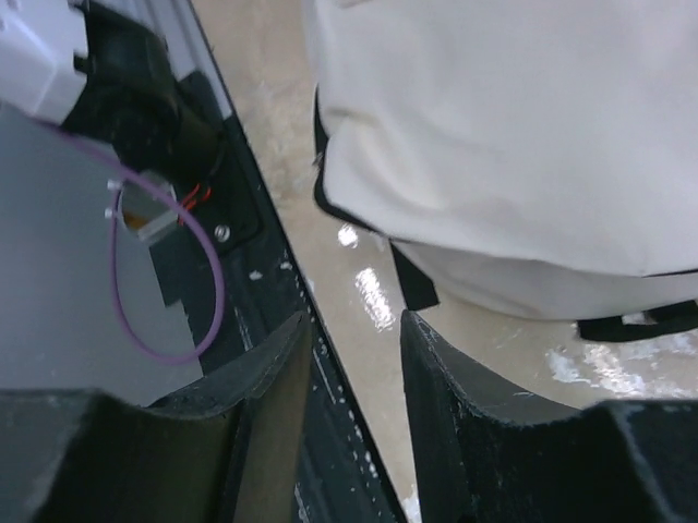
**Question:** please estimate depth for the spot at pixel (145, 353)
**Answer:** 38.4 cm

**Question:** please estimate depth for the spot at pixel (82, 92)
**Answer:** 26.2 cm

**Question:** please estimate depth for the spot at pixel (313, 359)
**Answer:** 33.6 cm

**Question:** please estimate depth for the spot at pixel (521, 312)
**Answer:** 29.0 cm

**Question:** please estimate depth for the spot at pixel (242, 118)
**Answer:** 41.4 cm

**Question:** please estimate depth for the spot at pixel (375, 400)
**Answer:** 31.7 cm

